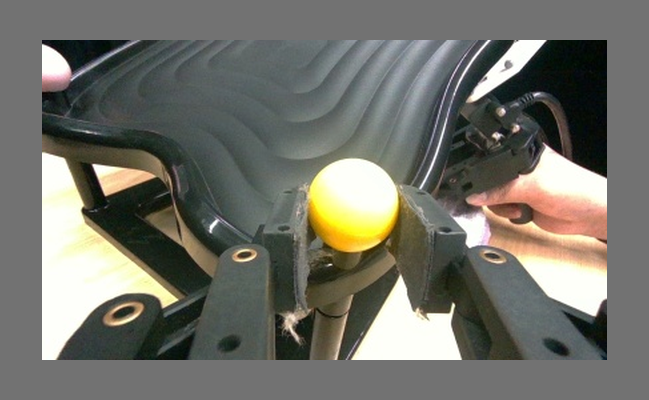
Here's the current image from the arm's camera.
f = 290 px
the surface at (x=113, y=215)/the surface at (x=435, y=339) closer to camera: surface at (x=435, y=339)
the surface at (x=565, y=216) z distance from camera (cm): 26.2
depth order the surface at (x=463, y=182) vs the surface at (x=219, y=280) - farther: surface at (x=463, y=182)
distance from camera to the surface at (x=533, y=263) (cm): 28.4
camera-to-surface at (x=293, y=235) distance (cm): 7.2
